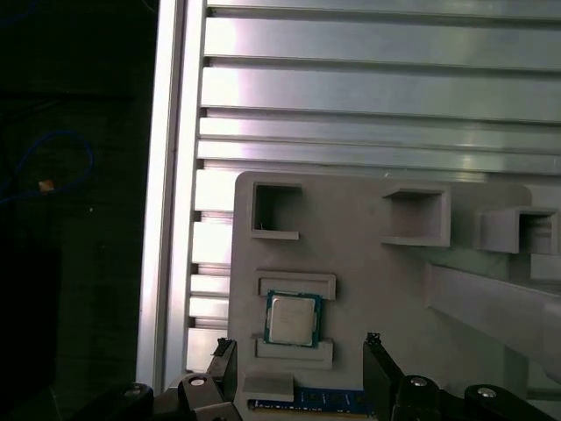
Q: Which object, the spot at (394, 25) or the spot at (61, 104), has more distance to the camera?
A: The spot at (61, 104).
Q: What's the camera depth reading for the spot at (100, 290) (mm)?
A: Around 1129 millimeters.
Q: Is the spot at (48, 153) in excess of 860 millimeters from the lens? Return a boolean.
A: True
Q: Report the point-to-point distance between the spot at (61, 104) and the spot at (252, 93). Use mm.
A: Around 1176 millimeters.
